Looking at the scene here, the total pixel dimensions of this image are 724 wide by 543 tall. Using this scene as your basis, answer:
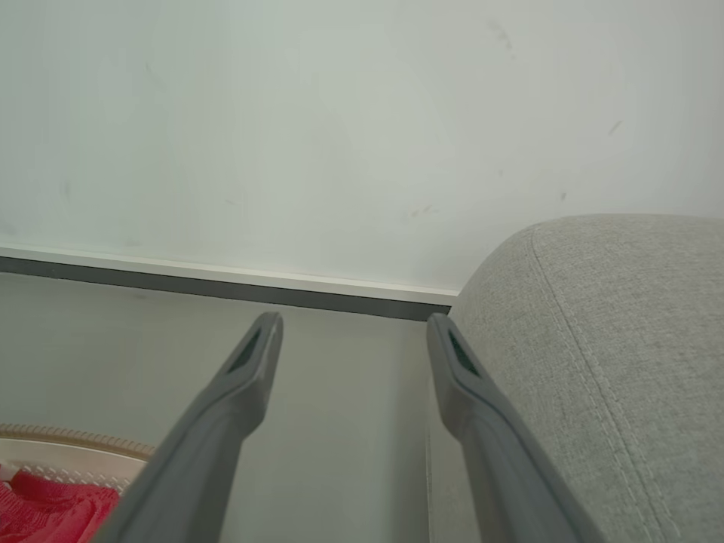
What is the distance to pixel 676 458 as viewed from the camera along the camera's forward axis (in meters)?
0.128

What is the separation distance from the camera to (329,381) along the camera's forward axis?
1.809ft

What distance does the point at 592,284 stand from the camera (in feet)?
0.690

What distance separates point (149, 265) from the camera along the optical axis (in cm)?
65.8

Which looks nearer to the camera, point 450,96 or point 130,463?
point 130,463

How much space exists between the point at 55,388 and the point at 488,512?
66.8 cm

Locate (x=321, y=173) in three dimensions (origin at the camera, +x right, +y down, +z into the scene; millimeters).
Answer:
(-59, -140, 537)

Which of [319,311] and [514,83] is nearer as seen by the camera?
[514,83]

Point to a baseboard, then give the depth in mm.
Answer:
[178, 282], 681 mm

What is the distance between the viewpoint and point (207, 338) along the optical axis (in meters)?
0.610

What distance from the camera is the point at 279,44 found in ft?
1.488

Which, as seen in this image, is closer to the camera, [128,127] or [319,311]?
[128,127]

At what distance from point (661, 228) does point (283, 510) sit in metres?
0.447

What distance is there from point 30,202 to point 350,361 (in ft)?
2.021

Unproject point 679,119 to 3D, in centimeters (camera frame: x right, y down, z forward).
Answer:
(37.8, -18.2, 44.1)

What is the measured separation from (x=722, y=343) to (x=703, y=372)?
0.068 feet

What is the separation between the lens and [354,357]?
1.941ft

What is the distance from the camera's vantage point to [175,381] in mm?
538

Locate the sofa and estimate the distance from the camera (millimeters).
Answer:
[668, 339], 166 millimeters
